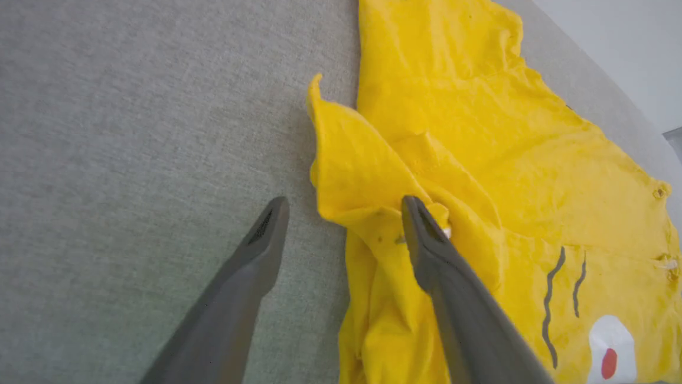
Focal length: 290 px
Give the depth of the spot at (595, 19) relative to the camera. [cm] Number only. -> 95.2
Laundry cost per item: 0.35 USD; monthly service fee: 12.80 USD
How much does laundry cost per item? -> 0.35 USD
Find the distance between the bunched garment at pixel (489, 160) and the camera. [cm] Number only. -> 19.4
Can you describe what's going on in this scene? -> A bright yellow piece of fabric, which looks like a garment, lies on a grey textured surface. Two dark gripper fingers reach in from the bottom of the view, one of them over the cloth. Part of the fabric has dark wavy lines and a white patch with a red spot.
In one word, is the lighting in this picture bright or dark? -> Bright
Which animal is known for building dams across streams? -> The beaver
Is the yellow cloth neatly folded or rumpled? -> It is rumpled, with part of it bunched up near the gripper.
